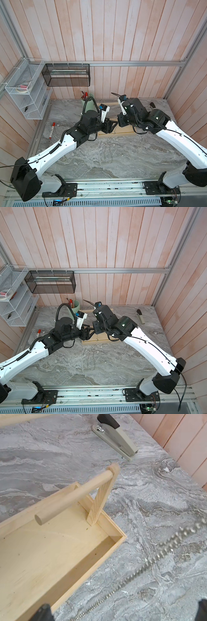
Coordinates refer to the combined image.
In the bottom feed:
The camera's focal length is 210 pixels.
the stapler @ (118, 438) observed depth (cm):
55.4
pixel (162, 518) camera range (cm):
50.8
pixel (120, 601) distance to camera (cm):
38.3
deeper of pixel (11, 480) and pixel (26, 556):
pixel (11, 480)
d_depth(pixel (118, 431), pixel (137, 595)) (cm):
15.1
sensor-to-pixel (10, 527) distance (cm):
36.5
